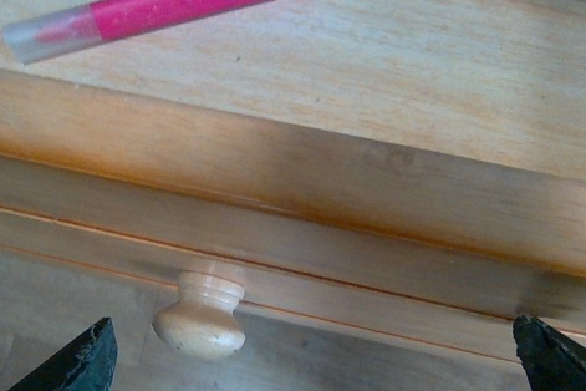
Distance to the camera of the pink marker at pixel 182,3, compared with the round knob at pixel 200,318: farther.
For it to be horizontally centred in the picture, the round knob at pixel 200,318 would have to travel to the right.
Toward the pink marker at pixel 182,3, the round knob at pixel 200,318 must move in the image in this vertical direction: up.
In this photo, the way the round knob at pixel 200,318 must go, left or right, to reach the open drawer at pixel 393,182 is right.
Along the image's vertical axis, the open drawer at pixel 393,182 is displaced from the round knob at pixel 200,318 in this direction: up.
From the camera's view, relative to the pink marker at pixel 182,3, the open drawer at pixel 393,182 is on the right.
